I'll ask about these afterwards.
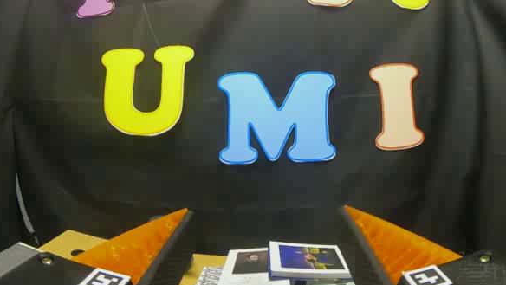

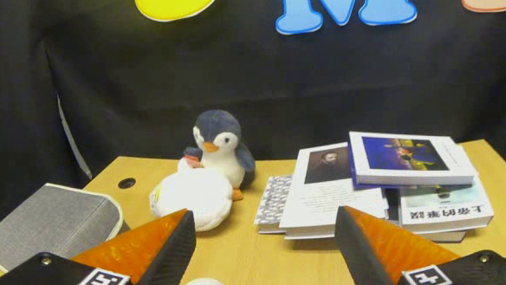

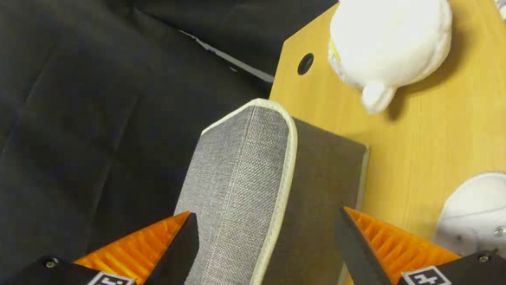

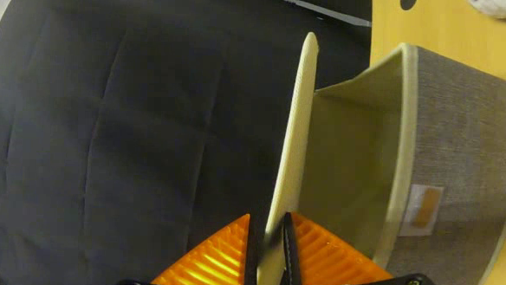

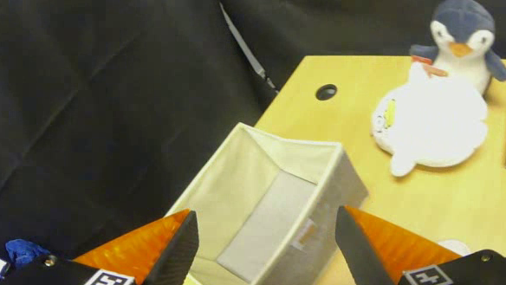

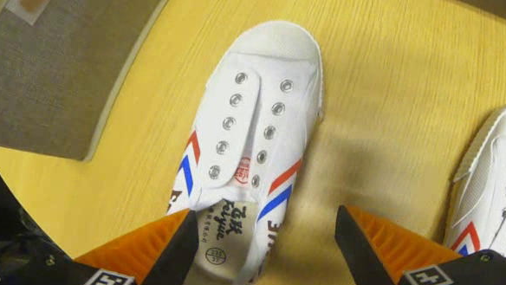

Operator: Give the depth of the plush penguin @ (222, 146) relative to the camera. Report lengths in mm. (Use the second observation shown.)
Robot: 633 mm.
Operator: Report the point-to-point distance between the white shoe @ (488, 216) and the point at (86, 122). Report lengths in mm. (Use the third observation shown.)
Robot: 1076 mm.
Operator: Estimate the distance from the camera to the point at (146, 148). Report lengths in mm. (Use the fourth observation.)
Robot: 915 mm.
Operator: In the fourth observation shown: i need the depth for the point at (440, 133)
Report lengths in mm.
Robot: 155 mm.
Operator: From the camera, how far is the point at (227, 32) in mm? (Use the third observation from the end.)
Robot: 908 mm.
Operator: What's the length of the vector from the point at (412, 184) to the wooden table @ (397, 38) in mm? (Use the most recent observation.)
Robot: 153 mm.
